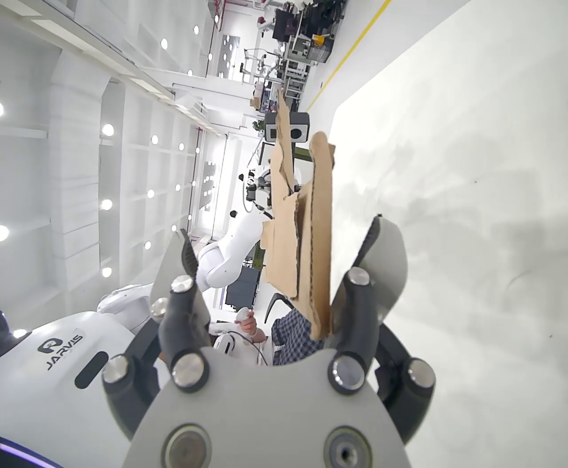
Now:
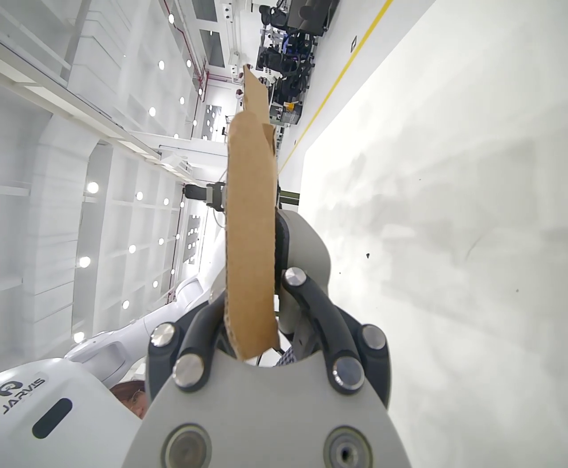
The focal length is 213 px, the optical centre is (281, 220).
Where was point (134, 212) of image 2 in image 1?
[150, 157]
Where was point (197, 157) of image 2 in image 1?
[213, 98]
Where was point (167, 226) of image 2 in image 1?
[184, 172]
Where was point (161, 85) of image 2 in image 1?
[173, 12]
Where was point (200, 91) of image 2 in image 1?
[217, 18]
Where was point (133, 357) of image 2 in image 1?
hidden
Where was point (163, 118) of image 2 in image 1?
[176, 51]
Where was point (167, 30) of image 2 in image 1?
out of view
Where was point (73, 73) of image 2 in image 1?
[80, 2]
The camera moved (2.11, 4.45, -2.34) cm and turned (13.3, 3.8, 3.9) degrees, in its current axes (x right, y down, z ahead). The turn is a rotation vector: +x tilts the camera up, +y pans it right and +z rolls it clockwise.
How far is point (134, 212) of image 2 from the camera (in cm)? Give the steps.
Same point in image 1: (150, 157)
Lens distortion: small
Without the rotation = (150, 157) rotated by (-13.3, -3.8, -3.9) degrees = (133, 216)
Parallax in y = 216 − 212 = 4 px, too small to triangulate
Depth by eye ≈ 483.2 cm
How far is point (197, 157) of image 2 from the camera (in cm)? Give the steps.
Same point in image 1: (213, 98)
Lens distortion: small
Without the rotation = (213, 98) rotated by (-13.3, -3.8, -3.9) degrees = (198, 160)
Parallax in y = 160 − 157 = 3 px, too small to triangulate
Depth by eye ≈ 468.8 cm
